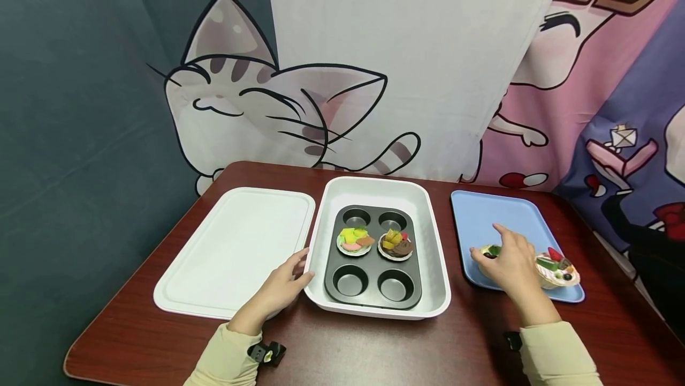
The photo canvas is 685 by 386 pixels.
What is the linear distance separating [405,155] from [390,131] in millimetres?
94

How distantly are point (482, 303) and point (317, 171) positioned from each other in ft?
1.86

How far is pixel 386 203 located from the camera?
635 mm

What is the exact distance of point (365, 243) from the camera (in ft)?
1.64

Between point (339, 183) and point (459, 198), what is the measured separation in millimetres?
326

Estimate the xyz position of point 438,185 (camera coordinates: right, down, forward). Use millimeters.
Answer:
(282, -29, 743)

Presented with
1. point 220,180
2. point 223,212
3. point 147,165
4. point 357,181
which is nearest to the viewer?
point 147,165

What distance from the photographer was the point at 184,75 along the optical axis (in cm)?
57.7

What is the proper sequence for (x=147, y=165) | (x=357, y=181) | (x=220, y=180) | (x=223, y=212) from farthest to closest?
(x=220, y=180)
(x=357, y=181)
(x=223, y=212)
(x=147, y=165)

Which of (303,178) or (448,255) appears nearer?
(448,255)

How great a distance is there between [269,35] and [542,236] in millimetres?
781

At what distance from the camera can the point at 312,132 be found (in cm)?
68.9

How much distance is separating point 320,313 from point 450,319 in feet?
0.76

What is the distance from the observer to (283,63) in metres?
0.56

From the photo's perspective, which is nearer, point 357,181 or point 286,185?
point 357,181

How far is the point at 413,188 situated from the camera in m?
0.65

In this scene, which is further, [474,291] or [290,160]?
[290,160]

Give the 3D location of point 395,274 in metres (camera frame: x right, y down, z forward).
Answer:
(0.099, 0.172, 0.480)

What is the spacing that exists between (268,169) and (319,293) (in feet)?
1.55

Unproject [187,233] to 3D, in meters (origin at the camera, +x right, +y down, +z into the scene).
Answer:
(-0.355, 0.099, 0.565)

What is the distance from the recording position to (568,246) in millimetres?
574

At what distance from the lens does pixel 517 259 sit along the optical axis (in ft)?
1.23

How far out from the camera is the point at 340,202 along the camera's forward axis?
2.069ft
